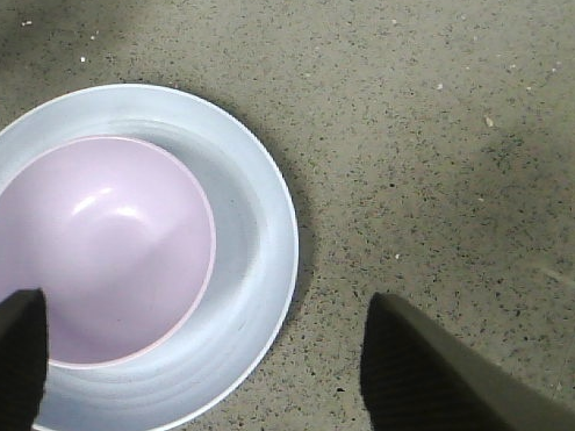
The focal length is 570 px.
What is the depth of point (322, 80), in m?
0.427
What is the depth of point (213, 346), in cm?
34.4
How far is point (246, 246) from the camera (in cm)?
36.7
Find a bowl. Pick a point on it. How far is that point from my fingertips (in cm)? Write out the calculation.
Where the fingertips would meet: pixel (211, 333), depth ≈ 12.0 cm
Bowl: pixel (102, 222), depth ≈ 37.7 cm
Forward = object depth - fingertip depth = 37.7 - 12.0 = 25.7 cm
Right of the fingertips ≈ -7.1 cm
Down from the fingertips ≈ -0.9 cm
Straight-line distance = √(forward² + right² + down²) = √(25.7² + (-7.1)² + (-0.9)²) = 26.7 cm
